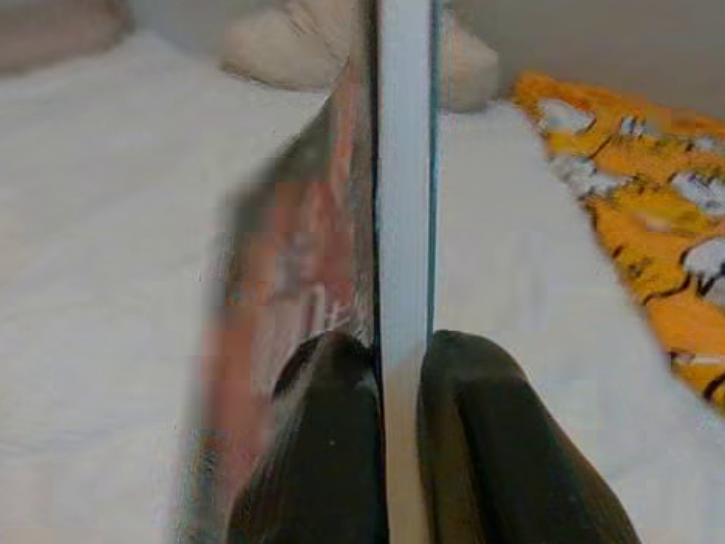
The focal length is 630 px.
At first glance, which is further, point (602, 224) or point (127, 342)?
point (602, 224)

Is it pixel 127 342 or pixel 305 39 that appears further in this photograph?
pixel 305 39

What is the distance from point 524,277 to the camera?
552 mm

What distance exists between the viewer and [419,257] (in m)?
0.094

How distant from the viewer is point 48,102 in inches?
31.78

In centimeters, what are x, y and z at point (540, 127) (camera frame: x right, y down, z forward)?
(27.9, -22.5, 101.7)

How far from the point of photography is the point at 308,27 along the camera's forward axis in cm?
105.5

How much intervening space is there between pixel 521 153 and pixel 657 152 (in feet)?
0.761

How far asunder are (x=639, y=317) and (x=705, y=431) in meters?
0.137

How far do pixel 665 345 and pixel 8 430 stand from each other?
0.435 meters

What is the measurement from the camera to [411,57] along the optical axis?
0.096 metres

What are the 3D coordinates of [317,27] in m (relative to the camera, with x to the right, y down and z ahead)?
(-0.074, -0.399, 1.056)

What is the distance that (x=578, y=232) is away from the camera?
662mm

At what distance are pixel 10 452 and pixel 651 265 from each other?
51.8 cm

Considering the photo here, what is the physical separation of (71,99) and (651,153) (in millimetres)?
815

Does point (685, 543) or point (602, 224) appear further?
point (602, 224)

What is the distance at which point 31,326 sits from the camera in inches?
14.94

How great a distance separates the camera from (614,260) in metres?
0.608

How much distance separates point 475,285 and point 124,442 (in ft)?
1.022

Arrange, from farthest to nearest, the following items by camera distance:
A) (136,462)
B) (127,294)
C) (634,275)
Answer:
(634,275)
(127,294)
(136,462)

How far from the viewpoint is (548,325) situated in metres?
0.487

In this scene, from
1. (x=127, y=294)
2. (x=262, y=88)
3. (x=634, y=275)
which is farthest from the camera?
(x=262, y=88)

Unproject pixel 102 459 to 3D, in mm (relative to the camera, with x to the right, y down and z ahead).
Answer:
(-125, 90, 298)
